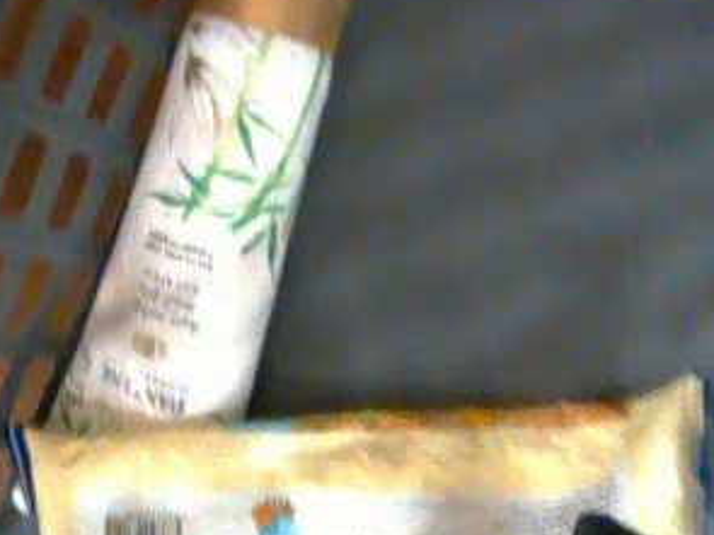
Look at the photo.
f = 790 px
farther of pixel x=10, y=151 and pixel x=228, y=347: Pixel x=228, y=347
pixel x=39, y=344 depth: 25.3 centimeters
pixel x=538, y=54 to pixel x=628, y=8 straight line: 2.7 centimeters
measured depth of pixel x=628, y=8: 25.1 centimeters
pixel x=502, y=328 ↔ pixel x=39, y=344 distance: 15.1 centimeters
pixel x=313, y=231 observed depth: 26.7 centimeters
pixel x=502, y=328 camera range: 25.4 centimeters
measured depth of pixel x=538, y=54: 25.6 centimeters
